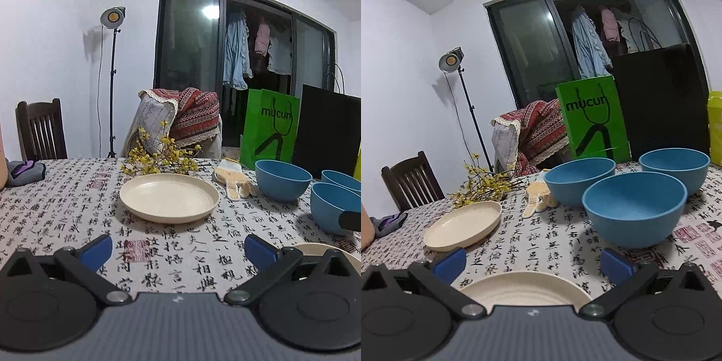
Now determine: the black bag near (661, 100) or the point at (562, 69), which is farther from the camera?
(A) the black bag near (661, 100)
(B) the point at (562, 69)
(B) the point at (562, 69)
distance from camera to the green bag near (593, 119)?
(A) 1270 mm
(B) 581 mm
(B) 581 mm
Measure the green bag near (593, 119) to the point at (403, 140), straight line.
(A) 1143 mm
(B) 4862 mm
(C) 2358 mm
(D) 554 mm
(A) 1143 mm
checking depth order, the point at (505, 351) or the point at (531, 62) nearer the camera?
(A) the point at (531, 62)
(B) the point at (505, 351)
(B) the point at (505, 351)
